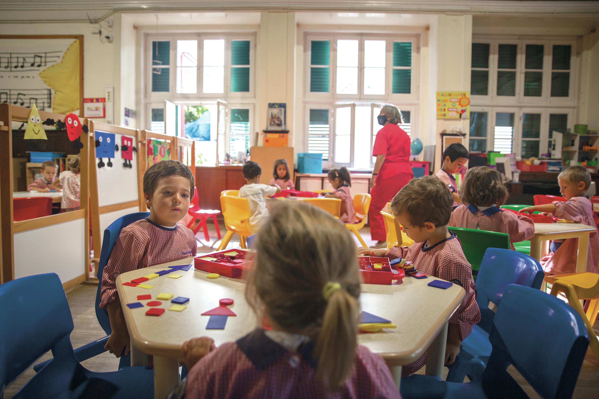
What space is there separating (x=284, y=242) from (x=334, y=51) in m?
6.67

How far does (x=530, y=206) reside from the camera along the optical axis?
3266 millimetres

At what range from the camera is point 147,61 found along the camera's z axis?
679 centimetres

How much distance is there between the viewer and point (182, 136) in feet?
22.2

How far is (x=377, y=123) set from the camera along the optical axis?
6496 millimetres

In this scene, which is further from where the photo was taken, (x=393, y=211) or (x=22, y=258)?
(x=22, y=258)

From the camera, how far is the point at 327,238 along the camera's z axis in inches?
23.3

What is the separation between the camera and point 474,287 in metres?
1.43

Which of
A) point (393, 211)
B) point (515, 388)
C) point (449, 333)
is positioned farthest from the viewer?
point (393, 211)

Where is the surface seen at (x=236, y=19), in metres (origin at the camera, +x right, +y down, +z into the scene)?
(-1.10, -3.13, 6.34)

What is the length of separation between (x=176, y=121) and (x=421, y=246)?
6.11m

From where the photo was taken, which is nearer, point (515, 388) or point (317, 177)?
point (515, 388)

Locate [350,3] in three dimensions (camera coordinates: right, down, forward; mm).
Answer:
(835, -3195, 5957)

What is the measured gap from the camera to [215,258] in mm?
1329

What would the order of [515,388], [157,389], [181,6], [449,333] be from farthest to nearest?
[181,6]
[449,333]
[515,388]
[157,389]

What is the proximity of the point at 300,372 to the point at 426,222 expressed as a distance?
942 mm

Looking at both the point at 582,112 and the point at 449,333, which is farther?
the point at 582,112

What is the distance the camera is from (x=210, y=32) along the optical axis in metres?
6.68

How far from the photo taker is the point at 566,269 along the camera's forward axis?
2541 millimetres

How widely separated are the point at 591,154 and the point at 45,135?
7.90 m

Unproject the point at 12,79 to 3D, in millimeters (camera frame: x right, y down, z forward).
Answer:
(-5005, -2086, 6363)

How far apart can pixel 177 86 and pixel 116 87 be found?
1053mm

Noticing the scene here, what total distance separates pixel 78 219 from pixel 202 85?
431cm
